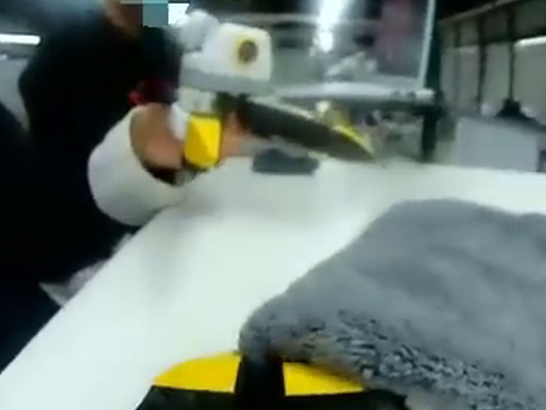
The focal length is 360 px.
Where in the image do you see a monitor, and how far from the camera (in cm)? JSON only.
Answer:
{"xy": [403, 19], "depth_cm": 61.9}

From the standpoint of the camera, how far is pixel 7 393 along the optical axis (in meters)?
0.129

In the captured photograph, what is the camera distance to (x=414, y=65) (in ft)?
1.825

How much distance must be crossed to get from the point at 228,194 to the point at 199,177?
91 millimetres

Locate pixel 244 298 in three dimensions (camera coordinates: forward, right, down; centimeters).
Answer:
(24.4, -1.9, 6.5)

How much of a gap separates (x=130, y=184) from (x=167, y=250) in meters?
0.114

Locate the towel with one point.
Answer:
(466,290)

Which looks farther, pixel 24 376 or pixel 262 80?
pixel 262 80

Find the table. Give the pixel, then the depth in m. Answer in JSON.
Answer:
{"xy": [193, 256], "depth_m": 0.298}

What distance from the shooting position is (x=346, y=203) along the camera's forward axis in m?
0.445

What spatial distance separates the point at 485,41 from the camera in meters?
4.192

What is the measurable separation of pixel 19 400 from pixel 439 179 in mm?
622

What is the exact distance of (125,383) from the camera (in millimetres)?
158

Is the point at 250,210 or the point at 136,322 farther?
the point at 250,210

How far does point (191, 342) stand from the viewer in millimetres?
196

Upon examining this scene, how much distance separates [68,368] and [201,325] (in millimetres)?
85

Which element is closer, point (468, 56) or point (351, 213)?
point (351, 213)

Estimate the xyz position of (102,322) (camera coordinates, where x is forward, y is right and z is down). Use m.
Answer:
(0.203, -0.106, 0.076)

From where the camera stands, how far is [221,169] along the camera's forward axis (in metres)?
0.589

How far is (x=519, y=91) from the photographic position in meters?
3.689
